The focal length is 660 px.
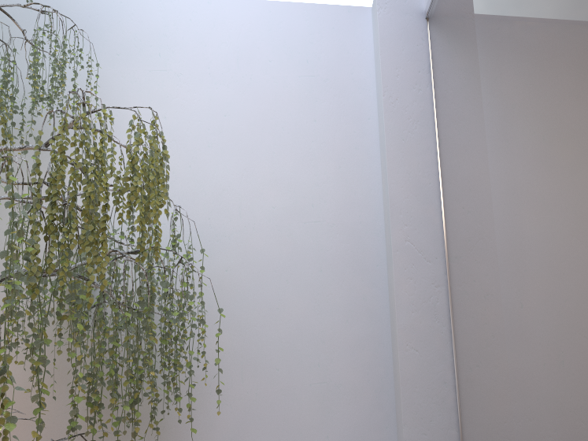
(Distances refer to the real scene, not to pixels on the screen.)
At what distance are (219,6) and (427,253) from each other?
1885 millimetres

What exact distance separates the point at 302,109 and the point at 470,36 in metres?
1.18

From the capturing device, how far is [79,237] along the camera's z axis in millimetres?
2650

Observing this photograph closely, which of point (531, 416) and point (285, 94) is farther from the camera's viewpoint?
point (285, 94)

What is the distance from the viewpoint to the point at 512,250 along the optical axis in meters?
2.44

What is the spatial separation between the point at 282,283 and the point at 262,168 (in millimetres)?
660

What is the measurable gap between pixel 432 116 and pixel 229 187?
1.17 meters

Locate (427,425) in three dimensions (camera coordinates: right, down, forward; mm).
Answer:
(660, 1019, 3176)

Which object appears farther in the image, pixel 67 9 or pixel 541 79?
pixel 67 9

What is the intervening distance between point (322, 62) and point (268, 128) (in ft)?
1.72

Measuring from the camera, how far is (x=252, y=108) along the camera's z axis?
392cm

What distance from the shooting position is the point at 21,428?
3359 millimetres

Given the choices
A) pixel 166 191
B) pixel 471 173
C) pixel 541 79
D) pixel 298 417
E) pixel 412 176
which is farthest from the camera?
pixel 412 176

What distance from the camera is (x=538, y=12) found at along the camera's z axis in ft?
7.27

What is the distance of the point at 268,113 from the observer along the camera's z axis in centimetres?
391

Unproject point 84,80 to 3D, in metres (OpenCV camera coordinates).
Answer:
(-1.08, -0.72, 3.94)

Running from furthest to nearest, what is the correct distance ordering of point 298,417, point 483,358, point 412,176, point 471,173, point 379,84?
point 379,84 → point 412,176 → point 298,417 → point 471,173 → point 483,358

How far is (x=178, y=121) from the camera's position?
3.88 metres

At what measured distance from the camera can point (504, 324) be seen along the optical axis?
251 centimetres

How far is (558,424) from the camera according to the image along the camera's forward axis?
197cm

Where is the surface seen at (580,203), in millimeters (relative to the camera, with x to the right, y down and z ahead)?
(834, -59, 1851)

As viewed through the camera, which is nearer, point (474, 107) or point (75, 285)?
point (75, 285)

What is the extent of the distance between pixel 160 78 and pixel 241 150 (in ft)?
1.93
